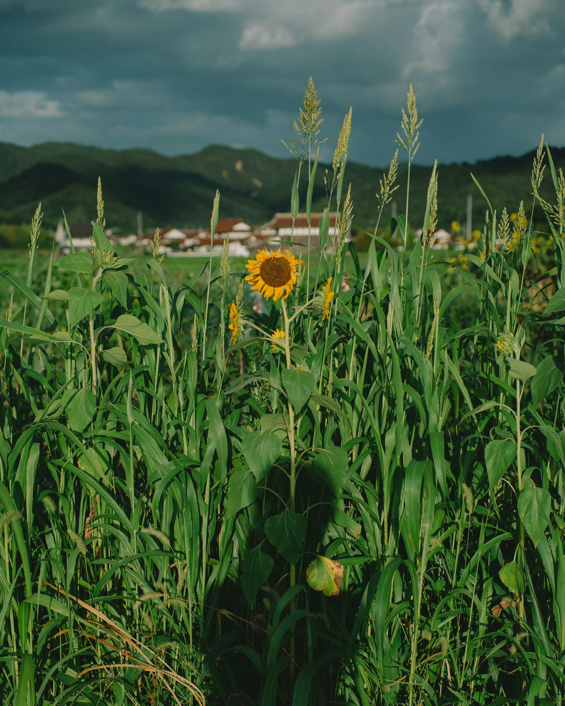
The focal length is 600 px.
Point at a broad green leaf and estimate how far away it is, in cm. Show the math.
Pixel: (255, 572)
Edges: (249, 604), (259, 546)
Apparent size = sqrt((259 - 249)^2 + (604 - 546)^2) = 59 px
Actual size: about 15.8 cm
Depth = focal length * actual size / apparent size = 600 * 15.8 / 59 = 160.7 cm
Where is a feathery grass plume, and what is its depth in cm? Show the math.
Pixel: (344, 227)
Edges: (336, 272), (350, 183)
Apparent size = sqrt((350 - 336)^2 + (272 - 183)^2) = 90 px
Actual size: about 27.5 cm
Depth = focal length * actual size / apparent size = 600 * 27.5 / 90 = 183.3 cm
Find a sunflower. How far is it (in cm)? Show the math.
Pixel: (273, 273)
Edges: (249, 273), (295, 273)
Apparent size = 295 - 249 = 46 px
Actual size: about 13.2 cm
Depth = focal length * actual size / apparent size = 600 * 13.2 / 46 = 172.2 cm
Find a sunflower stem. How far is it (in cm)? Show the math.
Pixel: (291, 461)
Edges: (283, 294), (291, 678)
Apparent size = sqrt((291 - 283)^2 + (678 - 294)^2) = 384 px
Actual size: about 108.6 cm
Depth = focal length * actual size / apparent size = 600 * 108.6 / 384 = 169.7 cm
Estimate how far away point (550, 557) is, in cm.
167.8
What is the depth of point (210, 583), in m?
1.790
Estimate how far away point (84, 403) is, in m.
1.779
